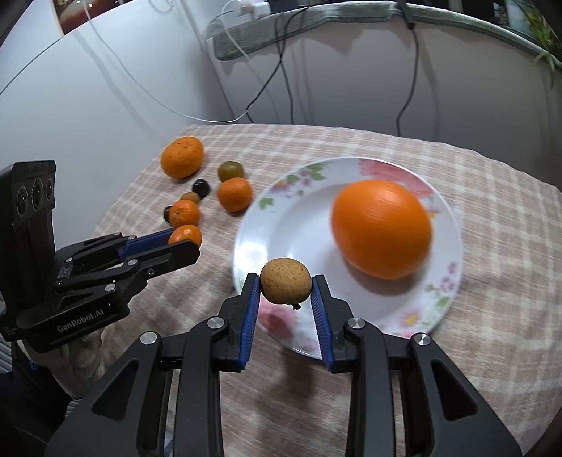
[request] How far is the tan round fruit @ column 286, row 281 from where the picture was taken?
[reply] 11.0cm
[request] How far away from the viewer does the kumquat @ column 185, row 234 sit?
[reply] 15.3cm
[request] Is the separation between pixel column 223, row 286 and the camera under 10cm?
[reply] no
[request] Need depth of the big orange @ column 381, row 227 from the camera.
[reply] 12.0cm
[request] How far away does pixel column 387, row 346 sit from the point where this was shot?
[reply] 6.8cm
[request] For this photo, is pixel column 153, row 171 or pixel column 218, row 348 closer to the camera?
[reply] pixel column 218, row 348
